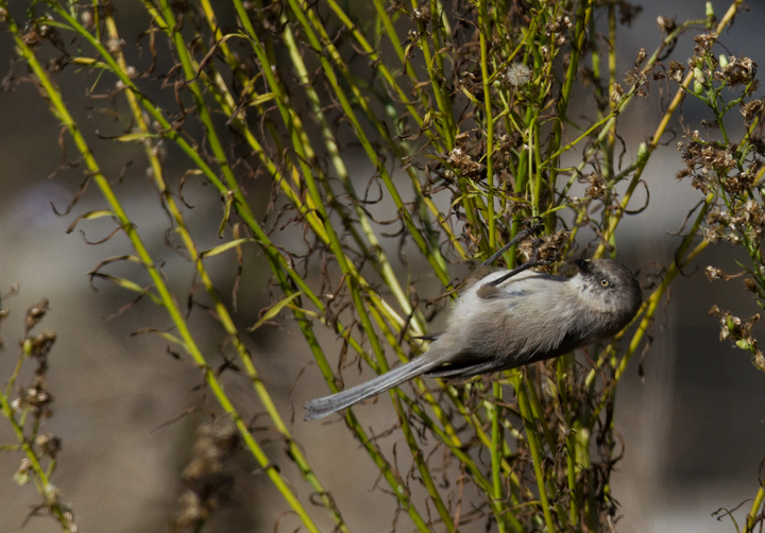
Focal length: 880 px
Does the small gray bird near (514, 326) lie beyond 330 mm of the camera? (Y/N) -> N.
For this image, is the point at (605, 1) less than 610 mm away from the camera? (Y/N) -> Y.
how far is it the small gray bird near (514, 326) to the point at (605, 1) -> The distance of the small gray bird near (514, 326) from the point at (605, 1) is about 96 mm.
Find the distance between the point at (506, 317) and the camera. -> Seen from the camera, the point at (506, 317) lies at a depth of 258 mm.
